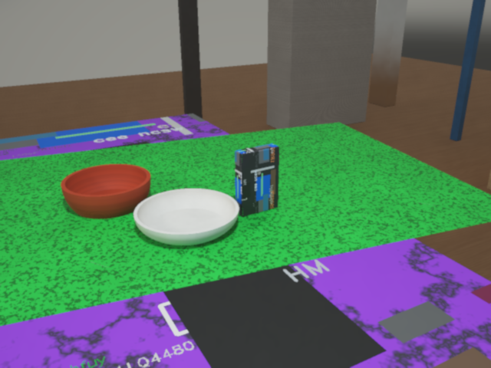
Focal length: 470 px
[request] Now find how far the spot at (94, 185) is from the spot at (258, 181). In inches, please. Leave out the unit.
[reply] 7
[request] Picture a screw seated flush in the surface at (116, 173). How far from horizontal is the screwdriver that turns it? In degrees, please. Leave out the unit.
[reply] 11
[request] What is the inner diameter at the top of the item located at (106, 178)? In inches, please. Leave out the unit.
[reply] 3
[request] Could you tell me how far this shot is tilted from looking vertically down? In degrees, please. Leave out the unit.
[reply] 67
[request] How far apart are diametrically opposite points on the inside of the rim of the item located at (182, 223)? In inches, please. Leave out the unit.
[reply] 4
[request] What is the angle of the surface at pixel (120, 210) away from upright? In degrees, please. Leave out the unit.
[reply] 24
